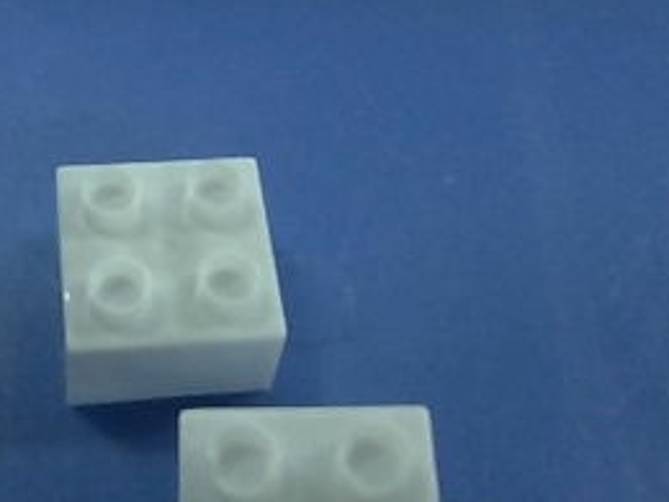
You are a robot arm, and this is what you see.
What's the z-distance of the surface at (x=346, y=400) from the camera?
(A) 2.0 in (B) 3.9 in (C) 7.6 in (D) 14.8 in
(C)
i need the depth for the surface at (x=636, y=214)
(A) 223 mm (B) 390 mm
(A)
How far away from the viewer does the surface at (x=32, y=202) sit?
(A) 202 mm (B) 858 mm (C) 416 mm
(A)
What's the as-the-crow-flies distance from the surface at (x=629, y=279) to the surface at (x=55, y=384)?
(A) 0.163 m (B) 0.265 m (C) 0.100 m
(C)
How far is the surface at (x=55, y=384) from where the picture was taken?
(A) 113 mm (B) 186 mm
(B)
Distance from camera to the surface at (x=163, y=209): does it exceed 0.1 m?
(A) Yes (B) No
(A)
